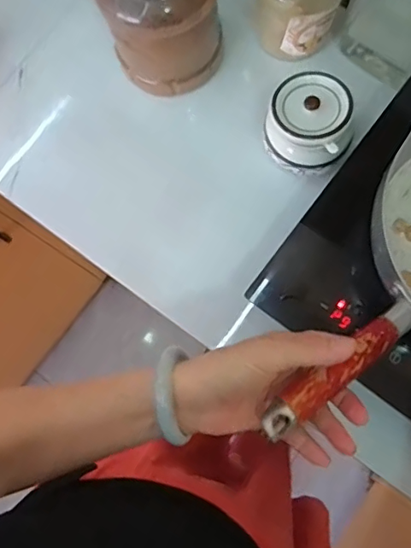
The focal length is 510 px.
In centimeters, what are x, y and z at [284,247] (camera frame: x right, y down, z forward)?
(7.9, -2.7, 50.0)

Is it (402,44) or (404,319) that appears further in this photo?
(402,44)

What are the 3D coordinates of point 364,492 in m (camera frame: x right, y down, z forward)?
(0.406, 0.557, 1.285)

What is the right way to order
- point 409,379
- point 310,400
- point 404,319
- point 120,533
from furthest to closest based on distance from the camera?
point 409,379 → point 120,533 → point 404,319 → point 310,400

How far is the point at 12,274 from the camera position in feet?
3.051

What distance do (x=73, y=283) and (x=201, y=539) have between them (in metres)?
0.660

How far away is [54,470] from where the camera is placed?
37.3 cm

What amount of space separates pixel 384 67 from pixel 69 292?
2.396 feet

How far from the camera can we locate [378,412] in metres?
0.588

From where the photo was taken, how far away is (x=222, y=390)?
340 millimetres

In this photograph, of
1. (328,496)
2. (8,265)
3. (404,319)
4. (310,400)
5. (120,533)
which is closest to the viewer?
(310,400)

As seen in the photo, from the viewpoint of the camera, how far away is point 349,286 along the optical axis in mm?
501

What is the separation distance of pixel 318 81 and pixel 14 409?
0.424m

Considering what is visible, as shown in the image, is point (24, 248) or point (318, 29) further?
point (24, 248)

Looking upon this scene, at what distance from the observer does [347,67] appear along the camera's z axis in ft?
2.118

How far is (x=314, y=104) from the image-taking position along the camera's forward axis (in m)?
0.529

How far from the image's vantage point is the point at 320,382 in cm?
36.0

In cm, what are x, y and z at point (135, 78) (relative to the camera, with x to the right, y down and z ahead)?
(-8.7, -24.6, 64.1)

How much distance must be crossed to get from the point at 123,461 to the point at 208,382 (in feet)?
0.826

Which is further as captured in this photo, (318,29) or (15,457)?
(318,29)

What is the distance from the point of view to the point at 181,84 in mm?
632

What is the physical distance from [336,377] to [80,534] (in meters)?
0.314

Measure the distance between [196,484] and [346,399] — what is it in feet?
0.676
